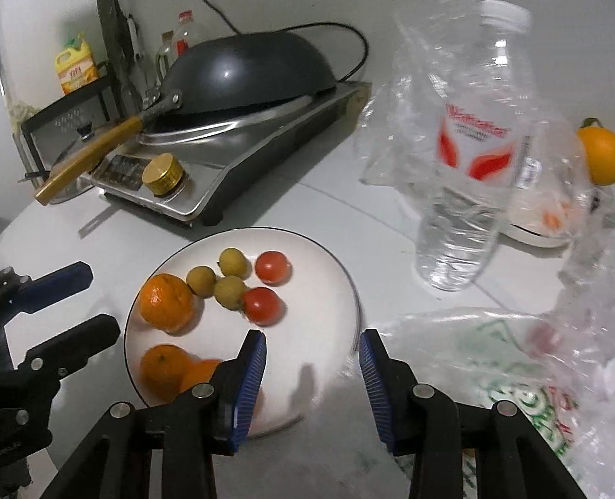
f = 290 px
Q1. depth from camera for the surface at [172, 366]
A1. 153mm.

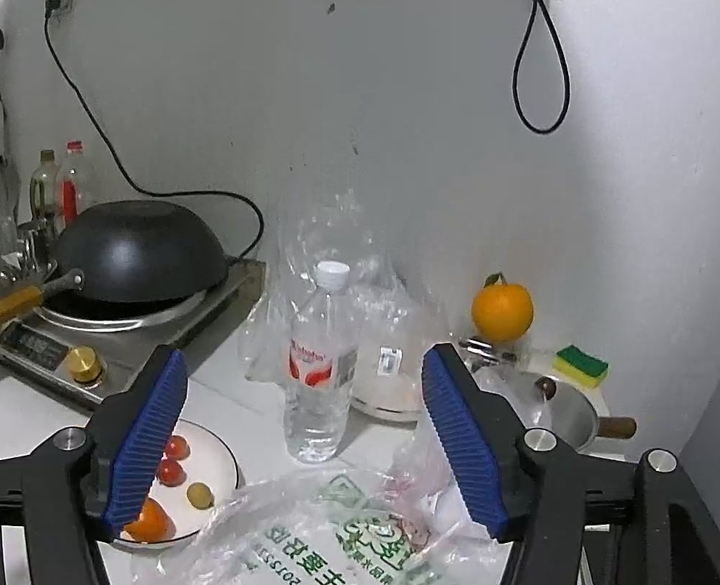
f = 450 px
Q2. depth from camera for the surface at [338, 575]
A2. 346mm.

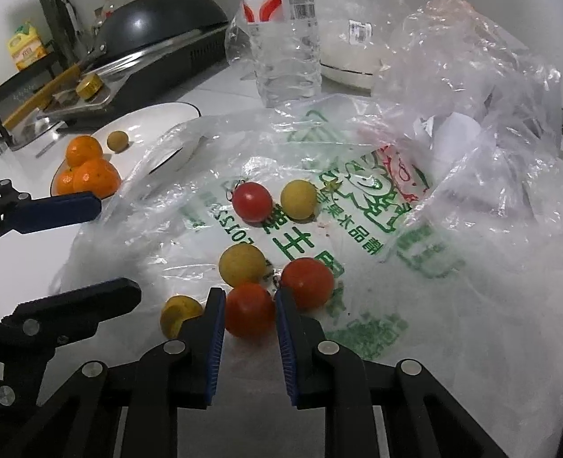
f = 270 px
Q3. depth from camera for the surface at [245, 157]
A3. 211mm.

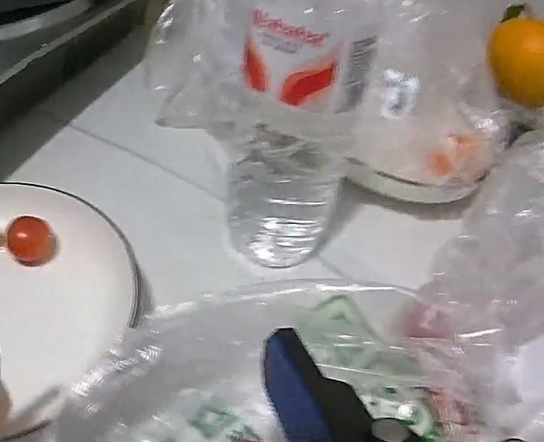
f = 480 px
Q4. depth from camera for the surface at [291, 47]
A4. 209mm.

